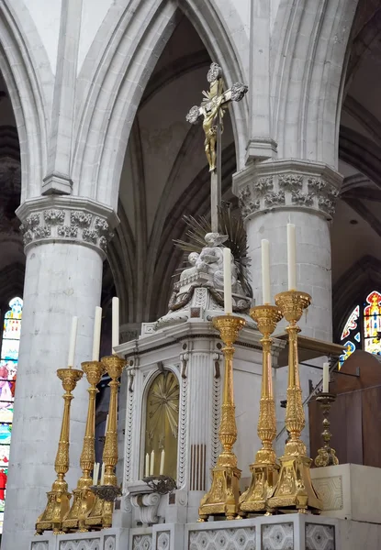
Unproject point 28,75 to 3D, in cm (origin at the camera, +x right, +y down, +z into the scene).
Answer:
(-208, -255, 1174)

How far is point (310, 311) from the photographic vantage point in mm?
9469

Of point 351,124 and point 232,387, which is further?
point 351,124

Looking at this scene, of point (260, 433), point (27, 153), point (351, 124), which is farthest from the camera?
point (351, 124)

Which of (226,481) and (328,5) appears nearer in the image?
(226,481)

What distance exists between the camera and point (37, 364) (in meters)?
10.4

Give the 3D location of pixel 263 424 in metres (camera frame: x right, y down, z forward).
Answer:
(0.36, 0.73, 4.45)

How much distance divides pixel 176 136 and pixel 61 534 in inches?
447

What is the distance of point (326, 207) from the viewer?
32.9 ft

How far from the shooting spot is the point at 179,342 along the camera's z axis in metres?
5.14

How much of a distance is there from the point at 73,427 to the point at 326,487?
6098mm

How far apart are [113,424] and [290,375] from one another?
1.59 m

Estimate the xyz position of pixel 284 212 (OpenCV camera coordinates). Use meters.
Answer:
(1.00, -0.67, 9.85)

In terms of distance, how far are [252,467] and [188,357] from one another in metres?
0.82

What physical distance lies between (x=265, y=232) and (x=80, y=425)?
299 centimetres

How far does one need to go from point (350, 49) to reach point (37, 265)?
4.53 meters

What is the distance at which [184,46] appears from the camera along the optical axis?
14875mm

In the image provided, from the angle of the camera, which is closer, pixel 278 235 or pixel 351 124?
pixel 278 235

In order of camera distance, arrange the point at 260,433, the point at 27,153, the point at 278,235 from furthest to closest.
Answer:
the point at 27,153, the point at 278,235, the point at 260,433

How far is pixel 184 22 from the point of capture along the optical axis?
14.3 meters

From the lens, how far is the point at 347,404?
9.62m

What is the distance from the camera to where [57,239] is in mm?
10961

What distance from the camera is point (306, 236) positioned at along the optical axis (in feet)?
32.0
